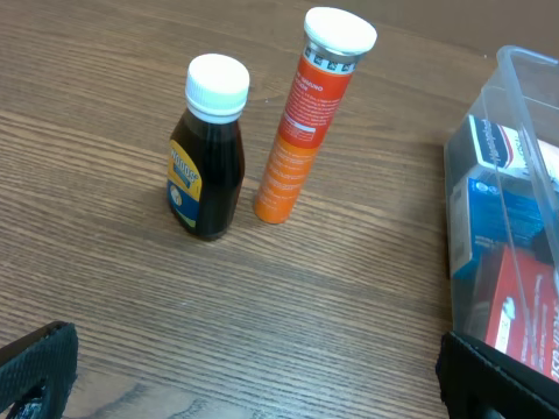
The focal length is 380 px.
Query: The white cap seen at column 217, row 85 width, in cm? A rough figure will do. Leave out the unit.
Result: 3
Query: Based on this photo, what's the distance between the container seen at column 341, row 35 and the white cap seen at column 217, row 85, in cm? A rough figure will do. Leave out the unit.
Result: 6
Query: The dark bottle: how wide, in cm? A rough figure will do. Leave out the unit.
Result: 4
